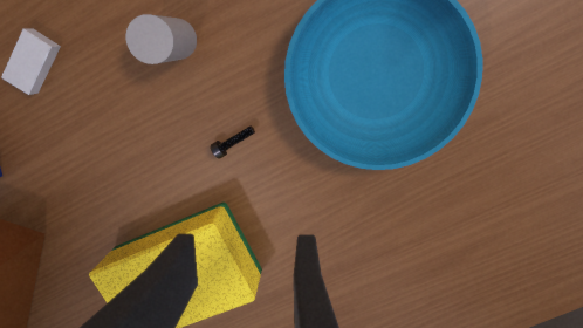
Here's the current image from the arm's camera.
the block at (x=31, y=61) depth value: 0.236 m
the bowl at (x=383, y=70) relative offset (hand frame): 0.067 m right, 0.066 m up, 0.111 m forward
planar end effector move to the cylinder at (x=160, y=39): 0.057 m left, 0.084 m up
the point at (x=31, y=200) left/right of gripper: left
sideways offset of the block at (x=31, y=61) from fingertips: 0.153 m left
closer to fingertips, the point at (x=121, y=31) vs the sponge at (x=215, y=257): the sponge at (x=215, y=257)
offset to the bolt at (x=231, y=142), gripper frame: 0.030 m left, 0.020 m up, 0.109 m forward
